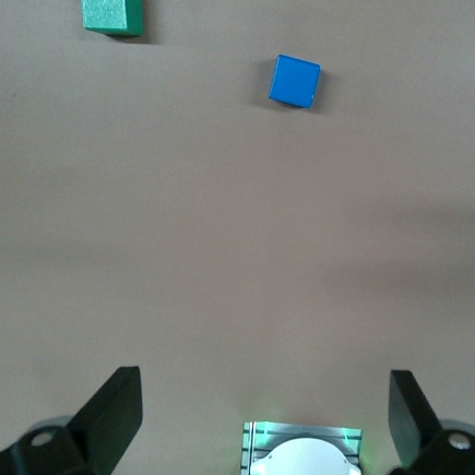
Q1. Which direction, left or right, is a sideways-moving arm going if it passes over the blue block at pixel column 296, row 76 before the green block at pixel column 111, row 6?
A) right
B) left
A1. B

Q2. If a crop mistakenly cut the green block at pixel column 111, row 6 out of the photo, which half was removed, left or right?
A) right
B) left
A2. B

